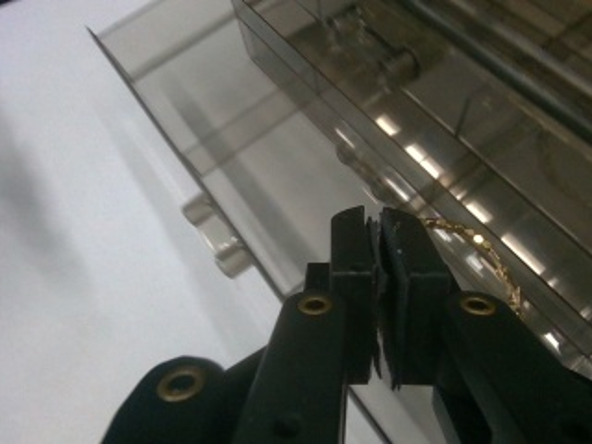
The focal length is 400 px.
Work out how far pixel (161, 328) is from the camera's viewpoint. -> Somewhere near 18.3 cm.
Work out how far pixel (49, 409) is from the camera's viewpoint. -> Somewhere near 17.5 cm.
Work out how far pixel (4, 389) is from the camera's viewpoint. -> Somewhere near 18.1 cm.
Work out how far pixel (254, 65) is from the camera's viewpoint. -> Somewhere near 24.6 cm.
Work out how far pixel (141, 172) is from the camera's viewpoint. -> Somewhere near 22.3 cm.
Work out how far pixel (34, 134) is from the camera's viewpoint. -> Somewhere near 24.6 cm.
